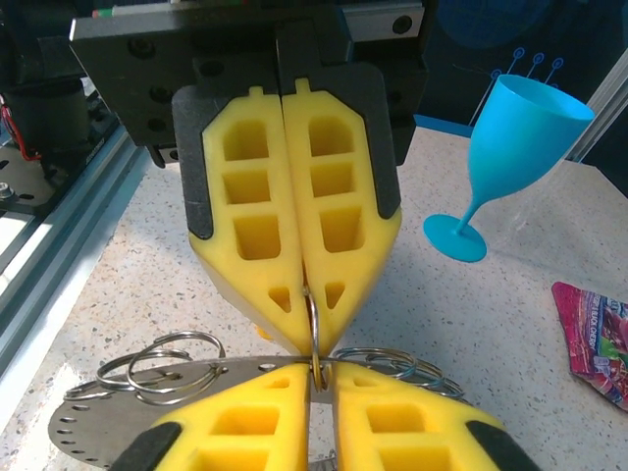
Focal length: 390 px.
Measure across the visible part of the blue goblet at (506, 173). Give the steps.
Real size ≈ 18.2 cm
Edge pixels: (463, 260), (551, 86)
Size in pixels = √((551 - 463)² + (260 - 86)²) = 195 px
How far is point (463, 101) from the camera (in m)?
0.69
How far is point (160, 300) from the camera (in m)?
0.28
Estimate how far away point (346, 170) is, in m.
0.10
